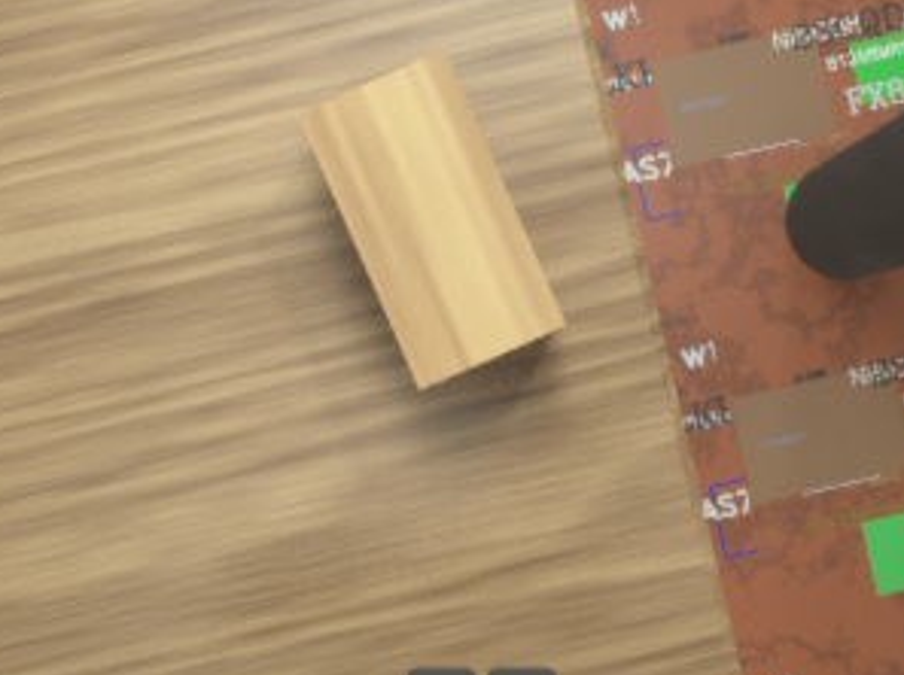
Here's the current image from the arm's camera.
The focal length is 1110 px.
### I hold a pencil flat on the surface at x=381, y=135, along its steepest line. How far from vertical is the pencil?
90 degrees

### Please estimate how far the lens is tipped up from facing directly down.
3 degrees

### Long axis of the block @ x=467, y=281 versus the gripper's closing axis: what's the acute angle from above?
66 degrees

